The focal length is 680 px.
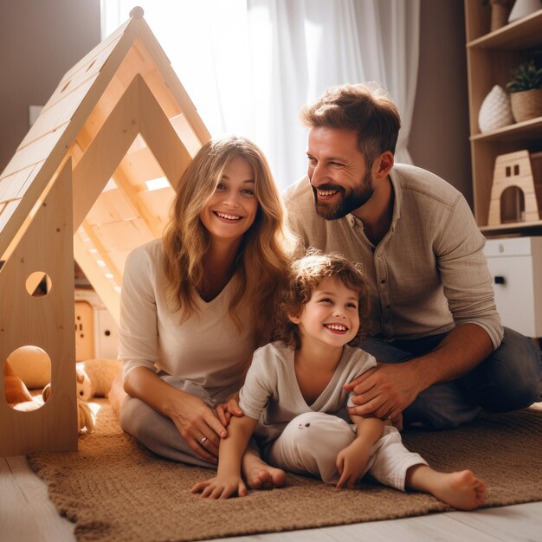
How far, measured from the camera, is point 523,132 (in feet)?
9.79

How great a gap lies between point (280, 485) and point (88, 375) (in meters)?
1.13

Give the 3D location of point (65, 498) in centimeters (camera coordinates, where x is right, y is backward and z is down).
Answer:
(-33, -108, 36)

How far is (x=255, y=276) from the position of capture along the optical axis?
1.48 meters

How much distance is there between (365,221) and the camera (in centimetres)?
166

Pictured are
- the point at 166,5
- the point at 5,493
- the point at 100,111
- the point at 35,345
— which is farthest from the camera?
the point at 166,5

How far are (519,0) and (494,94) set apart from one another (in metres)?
0.38

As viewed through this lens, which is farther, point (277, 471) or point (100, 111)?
point (100, 111)

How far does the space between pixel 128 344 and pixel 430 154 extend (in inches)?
87.8

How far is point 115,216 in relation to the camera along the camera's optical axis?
1.99m

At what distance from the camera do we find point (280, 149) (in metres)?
2.86

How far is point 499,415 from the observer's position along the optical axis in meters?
1.75

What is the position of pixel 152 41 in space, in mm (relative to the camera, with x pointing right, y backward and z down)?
(-273, -1571, -529)

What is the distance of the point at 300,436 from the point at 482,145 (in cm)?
232

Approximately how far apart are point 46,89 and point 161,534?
2.07 meters

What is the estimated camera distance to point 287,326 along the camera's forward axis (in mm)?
1343

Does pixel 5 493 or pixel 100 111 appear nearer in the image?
pixel 5 493

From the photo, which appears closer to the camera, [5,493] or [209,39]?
[5,493]

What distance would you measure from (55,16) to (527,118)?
192 centimetres

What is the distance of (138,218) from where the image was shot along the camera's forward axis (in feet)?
6.20

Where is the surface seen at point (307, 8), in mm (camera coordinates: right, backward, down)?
(158, -2930, -1132)

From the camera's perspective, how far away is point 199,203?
4.63ft

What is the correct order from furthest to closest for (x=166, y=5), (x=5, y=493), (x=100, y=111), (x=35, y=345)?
(x=166, y=5) > (x=100, y=111) > (x=35, y=345) > (x=5, y=493)
